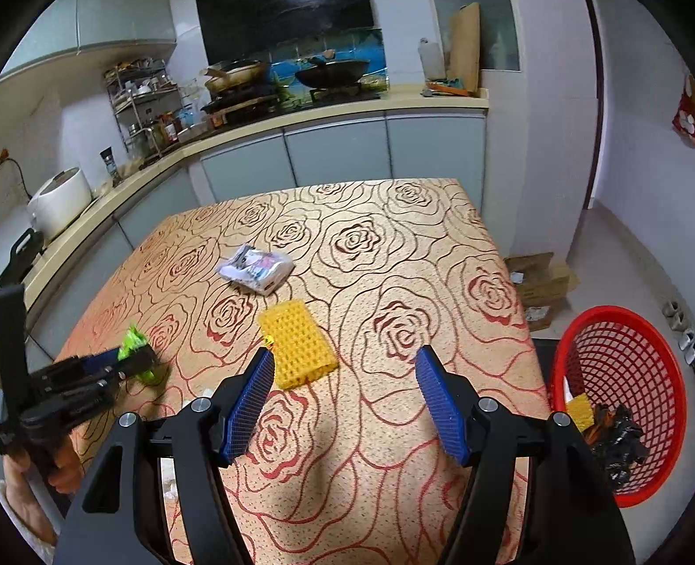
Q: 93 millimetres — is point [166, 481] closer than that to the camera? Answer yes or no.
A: no
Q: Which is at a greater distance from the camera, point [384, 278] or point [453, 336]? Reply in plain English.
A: Point [384, 278] is further.
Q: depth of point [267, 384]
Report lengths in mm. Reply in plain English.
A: I'd estimate 107 millimetres.
